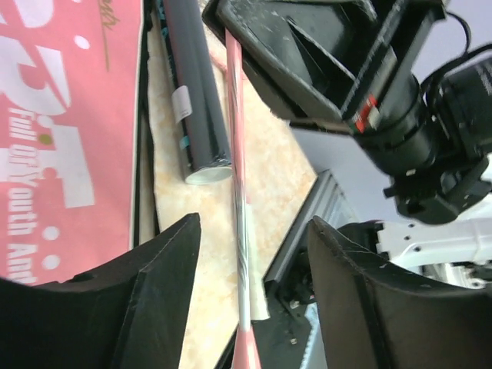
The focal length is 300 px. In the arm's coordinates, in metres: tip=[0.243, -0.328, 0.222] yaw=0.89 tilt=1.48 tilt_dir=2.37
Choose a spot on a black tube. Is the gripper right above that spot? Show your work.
Black tube: pixel (201, 127)
Spot straight below the gripper: (91, 287)
Offset right in the image ≈ 0.060 m
Offset up in the image ≈ 0.201 m
Image right, in the arm's axes = (cos(yaw), sin(yaw)) = (cos(0.89), sin(0.89)) = (0.629, 0.777)
Image up, in the arm's axes = (-sin(yaw), cos(yaw)) = (-0.777, 0.629)
Move = offset right × image right + offset up × image up = 0.060 × (0.629, 0.777) + 0.201 × (-0.777, 0.629) = (-0.118, 0.173) m
Target = tip + move = (0.243, -0.328) + (-0.118, 0.173) = (0.125, -0.155) m
Length of the move = √((-0.118)² + 0.173²) = 0.209 m
Lined up (within 0.02 m)? 0.209 ≥ 0.02, so no
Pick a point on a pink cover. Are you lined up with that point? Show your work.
Pink cover: pixel (71, 51)
Spot straight below the gripper: (91, 287)
Offset right in the image ≈ -0.096 m
Offset up in the image ≈ 0.228 m
Image right, in the arm's axes = (cos(yaw), sin(yaw)) = (cos(0.89), sin(0.89)) = (0.629, 0.777)
Image up, in the arm's axes = (-sin(yaw), cos(yaw)) = (-0.777, 0.629)
Move = offset right × image right + offset up × image up = -0.096 × (0.629, 0.777) + 0.228 × (-0.777, 0.629) = (-0.238, 0.069) m
Target = tip + move = (0.243, -0.328) + (-0.238, 0.069) = (0.005, -0.259) m
Length of the move = √((-0.238)² + 0.069²) = 0.248 m
Lined up (within 0.02 m)? 0.248 ≥ 0.02, so no
